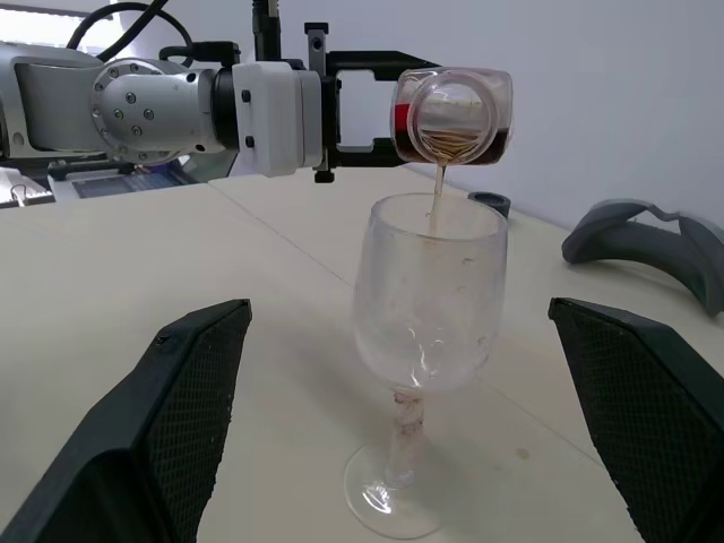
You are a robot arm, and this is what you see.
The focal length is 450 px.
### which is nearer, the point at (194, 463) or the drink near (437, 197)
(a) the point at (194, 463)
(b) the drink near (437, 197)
(a)

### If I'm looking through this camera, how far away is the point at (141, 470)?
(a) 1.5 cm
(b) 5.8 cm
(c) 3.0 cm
(b)

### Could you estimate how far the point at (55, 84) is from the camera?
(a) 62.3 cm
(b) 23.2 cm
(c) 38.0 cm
(b)

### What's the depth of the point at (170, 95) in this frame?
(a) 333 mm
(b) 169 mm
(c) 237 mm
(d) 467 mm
(c)

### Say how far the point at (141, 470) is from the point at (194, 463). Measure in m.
0.014 m

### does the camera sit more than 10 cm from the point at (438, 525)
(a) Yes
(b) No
(a)

